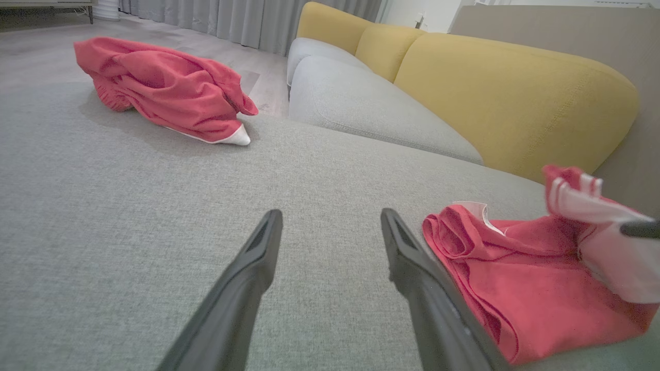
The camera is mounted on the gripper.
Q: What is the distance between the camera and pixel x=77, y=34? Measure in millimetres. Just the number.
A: 1693
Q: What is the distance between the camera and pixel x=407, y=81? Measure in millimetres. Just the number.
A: 1451
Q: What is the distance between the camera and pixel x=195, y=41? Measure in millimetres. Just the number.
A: 2531
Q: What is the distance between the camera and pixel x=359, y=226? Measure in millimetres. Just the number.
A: 229
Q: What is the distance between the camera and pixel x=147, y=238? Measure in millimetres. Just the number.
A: 163
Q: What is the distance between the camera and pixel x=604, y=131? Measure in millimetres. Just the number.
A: 651
